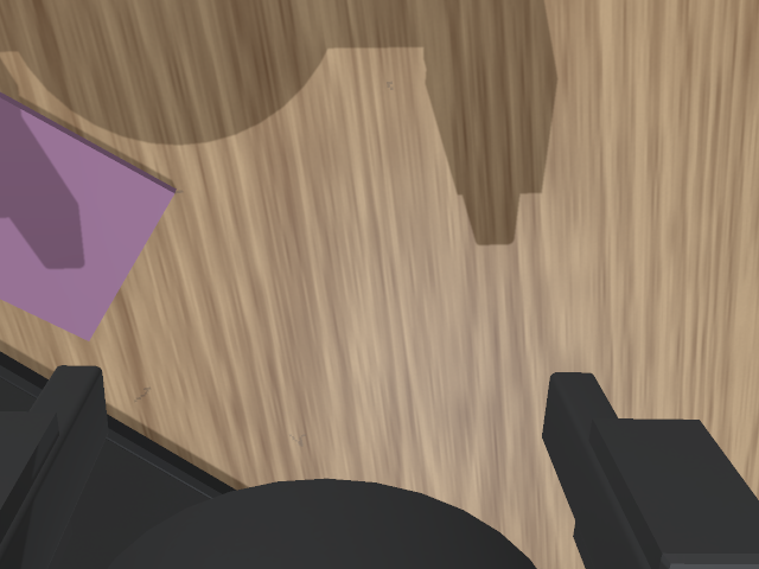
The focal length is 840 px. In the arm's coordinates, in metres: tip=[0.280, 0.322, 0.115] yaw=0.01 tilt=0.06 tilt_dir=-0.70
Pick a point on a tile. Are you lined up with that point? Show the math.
Tile: at (39, 216)
Where the gripper would land: (322, 314)
Gap right in the picture ≈ -0.066 m
Gap up in the picture ≈ 0.028 m
Picture right, in the arm's axes = (cos(yaw), sin(yaw)) = (cos(0.01), sin(0.01)) = (1.000, 0.010)
Picture up, in the arm's axes = (-sin(yaw), cos(yaw)) = (-0.010, 1.000)
Move = gap right × picture right + gap up × picture up = -0.066 × (1.000, 0.010) + 0.028 × (-0.010, 1.000) = (-0.066, 0.027) m
New position = tip + move = (0.280, 0.322) + (-0.066, 0.027) = (0.214, 0.349) m
Distance to move = √((-0.066)² + 0.027²) = 0.071 m
Lined up (within 0.02 m)? 0.071 ≥ 0.02, so no
